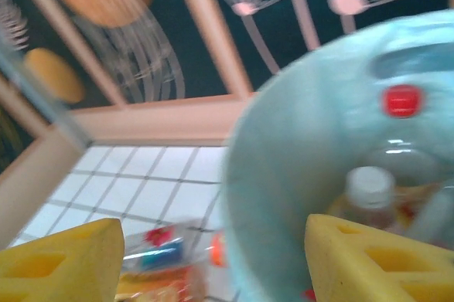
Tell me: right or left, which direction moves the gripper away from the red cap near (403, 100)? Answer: left
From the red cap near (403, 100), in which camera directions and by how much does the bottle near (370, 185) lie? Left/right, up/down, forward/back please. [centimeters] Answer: 3.6 to the left, 7.0 down, 1.5 back
